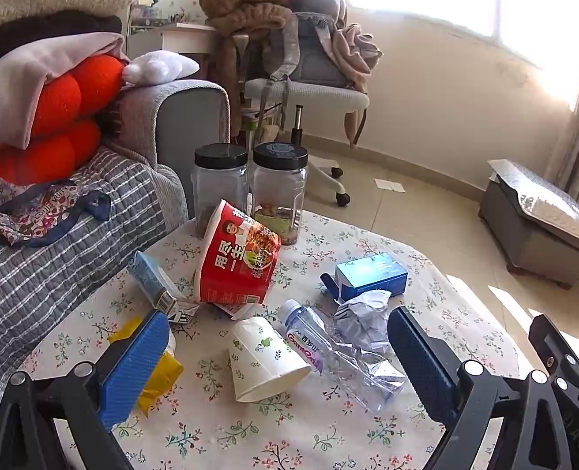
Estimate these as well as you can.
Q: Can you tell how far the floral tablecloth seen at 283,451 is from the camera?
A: Depth: 20.6 cm.
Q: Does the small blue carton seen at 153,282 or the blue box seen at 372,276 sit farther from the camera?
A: The farther one is the blue box.
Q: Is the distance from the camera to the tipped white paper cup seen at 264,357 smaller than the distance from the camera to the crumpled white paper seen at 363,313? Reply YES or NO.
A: YES
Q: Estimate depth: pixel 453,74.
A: I'd say 119.6 cm.
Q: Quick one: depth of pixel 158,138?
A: I'd say 41.4 cm.
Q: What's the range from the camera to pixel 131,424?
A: It's about 19.7 cm away.
